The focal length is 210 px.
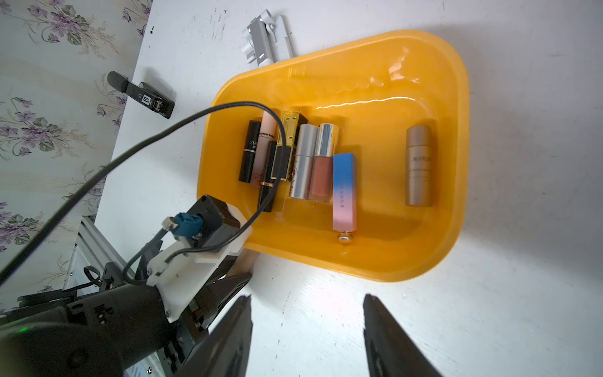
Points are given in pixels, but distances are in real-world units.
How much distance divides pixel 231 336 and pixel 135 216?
47.1 cm

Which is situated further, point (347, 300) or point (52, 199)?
point (52, 199)

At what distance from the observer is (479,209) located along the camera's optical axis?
0.17m

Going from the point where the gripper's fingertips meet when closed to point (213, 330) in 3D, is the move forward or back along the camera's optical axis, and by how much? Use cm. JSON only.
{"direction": "back", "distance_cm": 2.2}

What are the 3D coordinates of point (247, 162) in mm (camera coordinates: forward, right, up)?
(267, -70, 29)

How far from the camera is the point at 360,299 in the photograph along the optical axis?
8.05 inches

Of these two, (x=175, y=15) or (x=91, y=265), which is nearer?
(x=175, y=15)

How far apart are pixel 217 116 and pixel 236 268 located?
168 millimetres

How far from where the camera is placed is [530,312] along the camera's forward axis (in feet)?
0.49

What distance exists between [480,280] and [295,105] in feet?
0.77

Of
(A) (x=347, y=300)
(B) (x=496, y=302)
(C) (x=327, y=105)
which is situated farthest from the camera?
(C) (x=327, y=105)

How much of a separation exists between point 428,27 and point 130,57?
0.69 meters

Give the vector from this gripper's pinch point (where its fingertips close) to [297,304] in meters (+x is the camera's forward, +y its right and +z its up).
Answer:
(0.140, -0.006, -0.071)

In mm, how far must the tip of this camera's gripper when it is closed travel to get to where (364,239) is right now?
126

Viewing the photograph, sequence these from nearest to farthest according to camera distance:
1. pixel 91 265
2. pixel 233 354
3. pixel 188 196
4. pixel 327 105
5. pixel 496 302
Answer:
pixel 233 354 < pixel 496 302 < pixel 327 105 < pixel 188 196 < pixel 91 265

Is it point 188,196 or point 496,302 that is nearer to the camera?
point 496,302

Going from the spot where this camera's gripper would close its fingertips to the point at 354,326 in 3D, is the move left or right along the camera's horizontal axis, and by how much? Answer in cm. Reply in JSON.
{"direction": "right", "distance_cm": 4.9}

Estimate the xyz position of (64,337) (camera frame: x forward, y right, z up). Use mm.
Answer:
(124, -140, -82)

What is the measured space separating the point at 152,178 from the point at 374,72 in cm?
43.0

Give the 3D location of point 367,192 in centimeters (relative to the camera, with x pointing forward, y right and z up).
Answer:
(21.0, 6.4, -0.5)

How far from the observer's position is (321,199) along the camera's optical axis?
22.3cm

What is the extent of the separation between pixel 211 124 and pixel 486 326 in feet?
1.00

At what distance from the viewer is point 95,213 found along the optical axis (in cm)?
57.0

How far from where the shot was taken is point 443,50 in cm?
13.5

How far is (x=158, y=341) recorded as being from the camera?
173 millimetres

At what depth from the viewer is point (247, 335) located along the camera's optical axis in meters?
0.09

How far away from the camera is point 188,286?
17.2 centimetres
